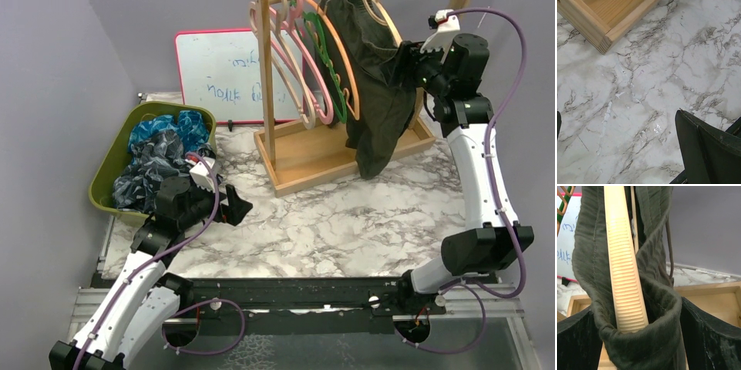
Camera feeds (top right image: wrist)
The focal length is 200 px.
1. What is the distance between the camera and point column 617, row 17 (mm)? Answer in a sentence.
From the viewpoint of this photo, point column 617, row 17 is 368 mm away.
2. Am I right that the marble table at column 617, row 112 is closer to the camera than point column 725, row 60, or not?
Yes
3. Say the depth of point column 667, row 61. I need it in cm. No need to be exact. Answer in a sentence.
Seen from the camera, point column 667, row 61 lies at a depth of 41 cm.
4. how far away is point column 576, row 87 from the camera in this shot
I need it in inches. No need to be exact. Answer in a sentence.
The camera is separated from point column 576, row 87 by 12 in.
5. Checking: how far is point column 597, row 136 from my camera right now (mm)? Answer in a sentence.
Point column 597, row 136 appears at a camera distance of 302 mm.
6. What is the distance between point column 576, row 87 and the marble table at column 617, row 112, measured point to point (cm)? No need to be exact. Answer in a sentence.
Taking depth into account, point column 576, row 87 and the marble table at column 617, row 112 are 8 cm apart.
